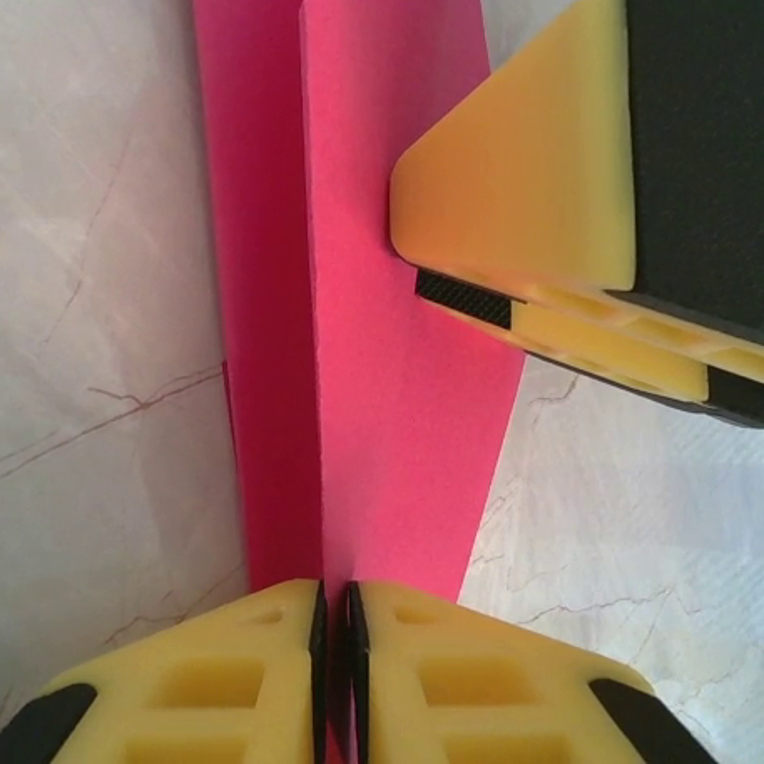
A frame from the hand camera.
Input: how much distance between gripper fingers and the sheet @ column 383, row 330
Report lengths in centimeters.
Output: 5.1
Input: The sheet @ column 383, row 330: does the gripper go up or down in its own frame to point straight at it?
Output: up
